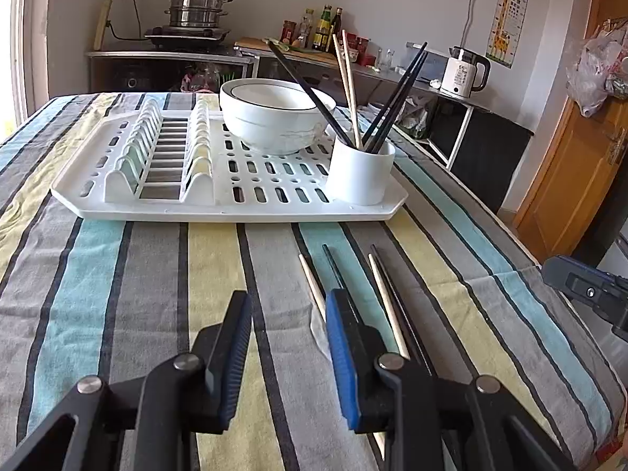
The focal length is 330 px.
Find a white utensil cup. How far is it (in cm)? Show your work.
Pixel: (358, 179)
Opposite edges: (330, 163), (389, 176)
Apparent size = sqrt((389 - 330)^2 + (176 - 163)^2) = 60 px
True size: about 6.5 cm
Distance from the camera = focal length * true size / apparent size = 330 * 6.5 / 60 = 35.8 cm
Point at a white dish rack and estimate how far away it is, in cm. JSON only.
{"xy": [148, 164], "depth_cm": 34.8}
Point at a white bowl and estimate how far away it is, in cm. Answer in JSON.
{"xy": [272, 117], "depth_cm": 35.9}
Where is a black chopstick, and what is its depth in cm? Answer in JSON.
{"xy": [384, 112], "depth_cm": 36.2}
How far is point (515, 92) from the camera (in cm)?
165.1
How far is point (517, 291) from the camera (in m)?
0.287
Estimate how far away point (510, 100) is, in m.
1.690
